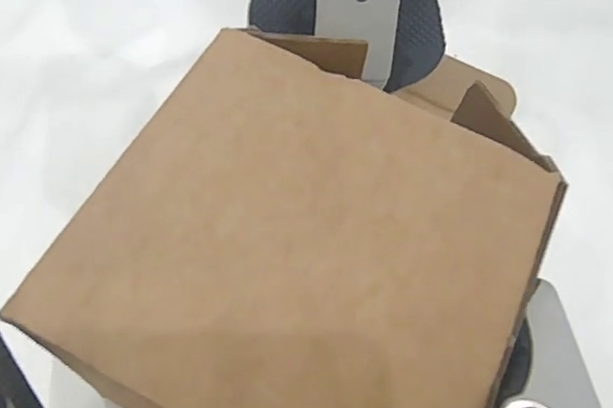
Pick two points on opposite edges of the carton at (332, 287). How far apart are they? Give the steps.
True size: about 8.3 cm
Opposite edges: (118, 162), (498, 384)
Apparent size = sqrt((498 - 118)^2 + (384 - 162)^2) = 440 px
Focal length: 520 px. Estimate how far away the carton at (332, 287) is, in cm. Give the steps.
Distance from the camera = focal length * true size / apparent size = 520 * 8.3 / 440 = 9.8 cm
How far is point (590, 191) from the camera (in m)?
0.202
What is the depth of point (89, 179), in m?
0.194
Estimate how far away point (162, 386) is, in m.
0.085
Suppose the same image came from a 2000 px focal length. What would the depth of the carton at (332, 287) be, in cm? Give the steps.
Distance from the camera = focal length * true size / apparent size = 2000 * 8.3 / 440 = 37.7 cm
